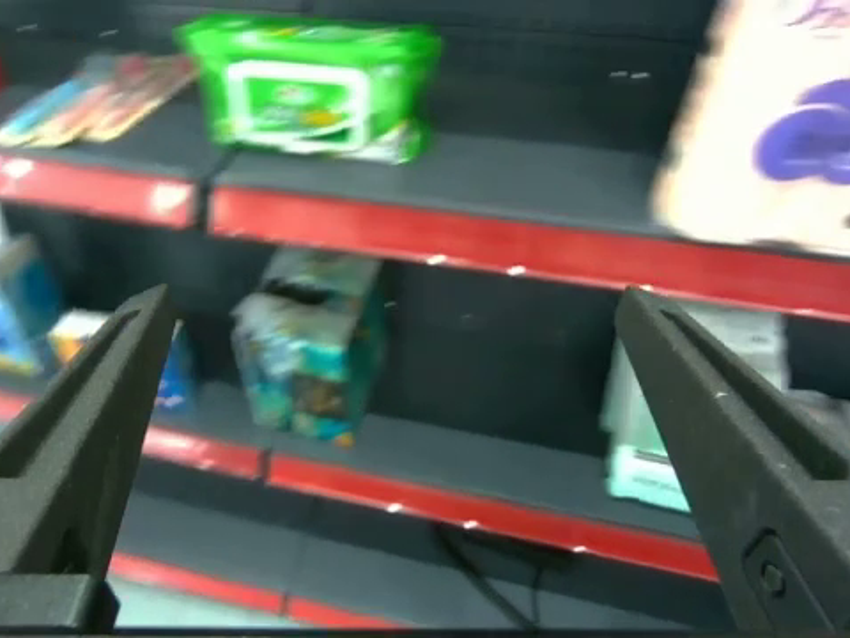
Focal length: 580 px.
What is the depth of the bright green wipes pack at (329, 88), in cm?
49.1
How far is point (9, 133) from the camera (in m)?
0.536
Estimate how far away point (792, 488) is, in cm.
7.4
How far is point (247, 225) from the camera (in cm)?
49.3
